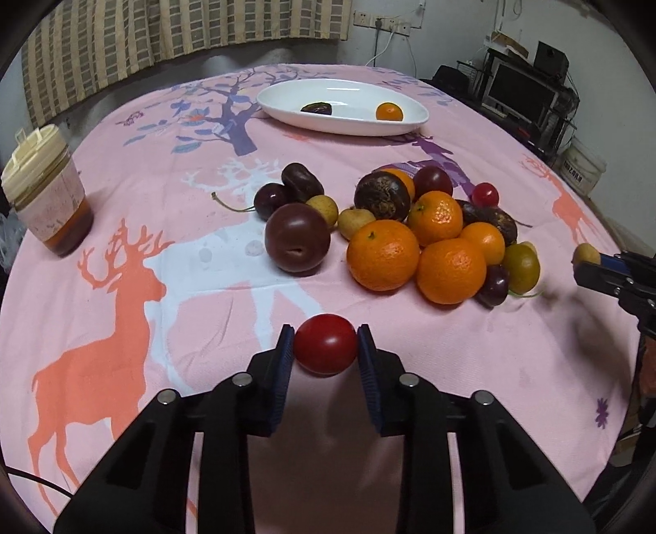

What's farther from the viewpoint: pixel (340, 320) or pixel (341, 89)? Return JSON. {"value": "pixel (341, 89)"}
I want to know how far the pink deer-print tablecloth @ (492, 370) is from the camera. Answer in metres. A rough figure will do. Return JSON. {"value_m": 0.12}
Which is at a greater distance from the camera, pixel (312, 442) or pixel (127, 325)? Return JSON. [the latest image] {"value": "pixel (127, 325)"}
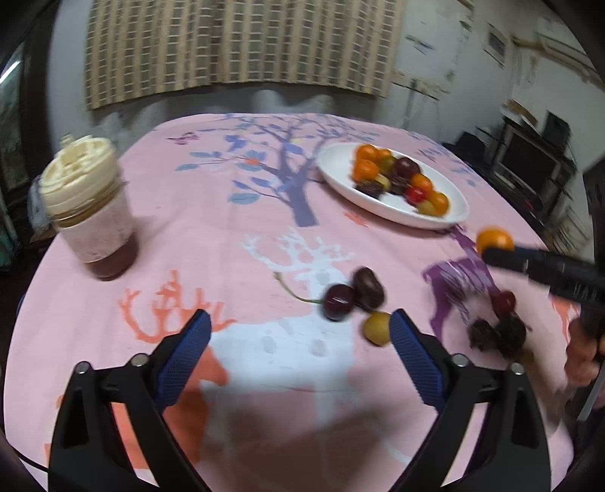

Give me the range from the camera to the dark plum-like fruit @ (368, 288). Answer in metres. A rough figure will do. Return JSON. {"value_m": 0.17}
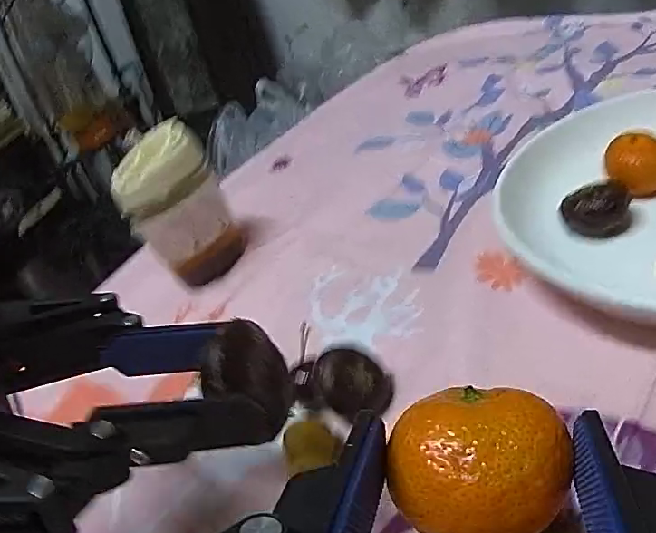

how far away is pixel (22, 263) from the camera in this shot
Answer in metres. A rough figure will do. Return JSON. {"value_m": 3.60}
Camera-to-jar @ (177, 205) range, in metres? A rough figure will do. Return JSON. {"value_m": 0.43}
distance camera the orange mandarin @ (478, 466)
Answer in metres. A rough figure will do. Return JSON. {"value_m": 0.10}
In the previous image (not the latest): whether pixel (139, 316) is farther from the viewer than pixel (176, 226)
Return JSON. {"value": false}
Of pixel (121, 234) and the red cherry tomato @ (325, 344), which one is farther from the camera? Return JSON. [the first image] {"value": "pixel (121, 234)"}
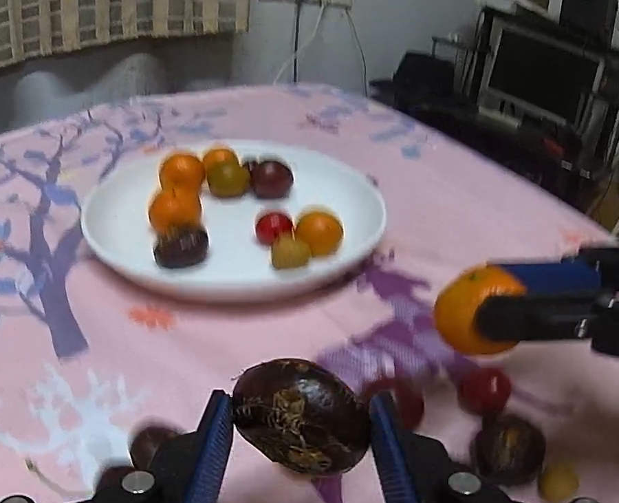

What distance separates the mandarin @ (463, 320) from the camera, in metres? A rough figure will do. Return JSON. {"value_m": 0.15}
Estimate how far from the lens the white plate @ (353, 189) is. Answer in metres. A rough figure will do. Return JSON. {"value_m": 0.40}
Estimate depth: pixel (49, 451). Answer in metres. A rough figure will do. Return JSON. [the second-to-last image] {"value_m": 0.14}
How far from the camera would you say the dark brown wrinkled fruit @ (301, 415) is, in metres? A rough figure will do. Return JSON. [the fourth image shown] {"value_m": 0.10}
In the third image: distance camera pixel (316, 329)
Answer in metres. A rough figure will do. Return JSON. {"value_m": 0.34}
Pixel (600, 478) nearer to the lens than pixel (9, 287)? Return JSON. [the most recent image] {"value": true}
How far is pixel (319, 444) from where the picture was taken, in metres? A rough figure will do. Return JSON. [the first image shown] {"value_m": 0.10}
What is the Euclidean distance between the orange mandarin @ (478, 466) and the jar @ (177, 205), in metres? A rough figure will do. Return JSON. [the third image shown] {"value_m": 0.37}
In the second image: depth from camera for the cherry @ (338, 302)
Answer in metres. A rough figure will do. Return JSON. {"value_m": 0.17}
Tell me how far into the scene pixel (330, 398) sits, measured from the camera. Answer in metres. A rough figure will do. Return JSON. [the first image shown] {"value_m": 0.11}
